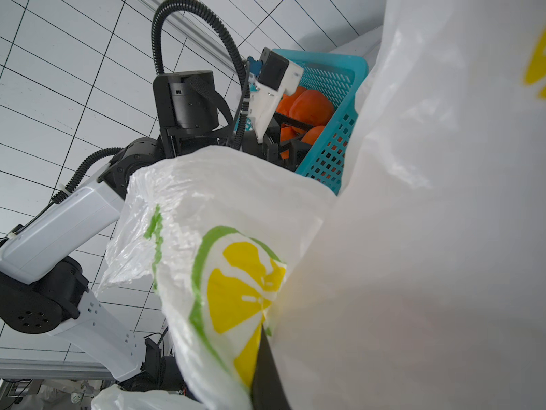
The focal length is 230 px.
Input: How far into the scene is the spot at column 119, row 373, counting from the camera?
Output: 17 inches
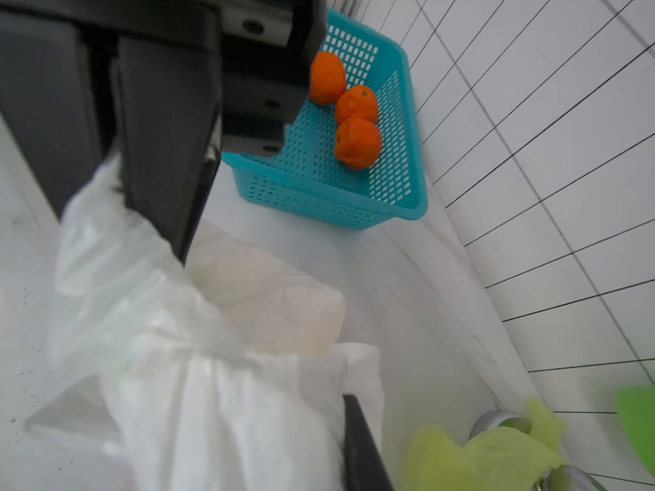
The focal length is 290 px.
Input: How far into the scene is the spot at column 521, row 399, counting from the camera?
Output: 16 inches
